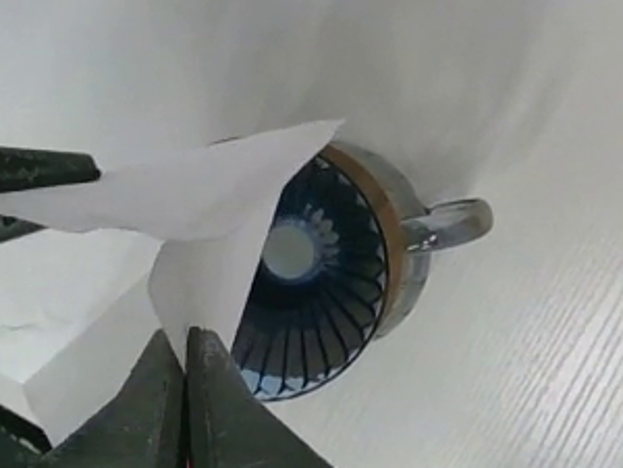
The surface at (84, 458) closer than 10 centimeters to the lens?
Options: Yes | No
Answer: Yes
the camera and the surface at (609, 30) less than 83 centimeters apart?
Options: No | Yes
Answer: Yes
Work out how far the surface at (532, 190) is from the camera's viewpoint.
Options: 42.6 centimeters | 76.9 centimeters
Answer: 42.6 centimeters
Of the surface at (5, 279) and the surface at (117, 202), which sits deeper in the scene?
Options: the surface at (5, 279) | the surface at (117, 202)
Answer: the surface at (5, 279)
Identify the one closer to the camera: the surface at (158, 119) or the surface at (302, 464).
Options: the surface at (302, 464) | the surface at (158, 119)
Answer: the surface at (302, 464)
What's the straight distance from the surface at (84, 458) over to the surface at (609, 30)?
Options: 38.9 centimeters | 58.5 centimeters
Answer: 38.9 centimeters
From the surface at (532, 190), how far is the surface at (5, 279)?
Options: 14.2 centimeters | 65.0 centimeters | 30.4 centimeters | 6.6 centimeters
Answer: 30.4 centimeters
